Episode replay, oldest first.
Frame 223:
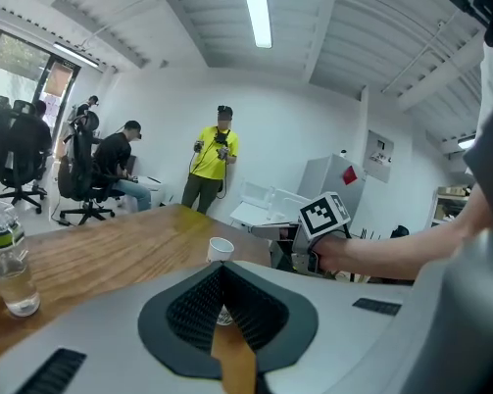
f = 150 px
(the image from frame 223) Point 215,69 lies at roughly 2.1 meters from the camera.
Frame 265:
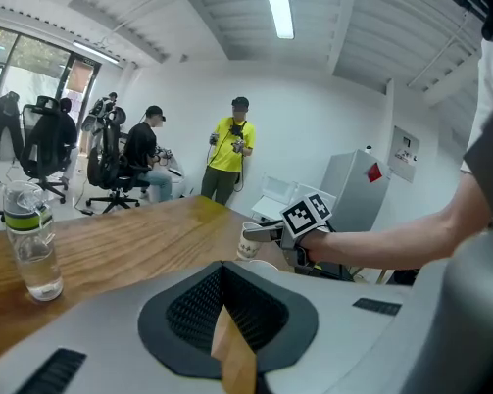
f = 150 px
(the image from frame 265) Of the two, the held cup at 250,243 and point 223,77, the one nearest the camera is the held cup at 250,243.
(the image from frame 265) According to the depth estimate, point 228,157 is 1.6 meters from the camera.
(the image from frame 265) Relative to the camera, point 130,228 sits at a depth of 0.4 meters.
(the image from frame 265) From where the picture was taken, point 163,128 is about 2.5 meters away.
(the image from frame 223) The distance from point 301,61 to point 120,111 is 3.8 meters.
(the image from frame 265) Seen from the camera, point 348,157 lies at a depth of 1.4 meters.
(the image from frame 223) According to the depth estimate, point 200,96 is 2.1 meters from the camera.
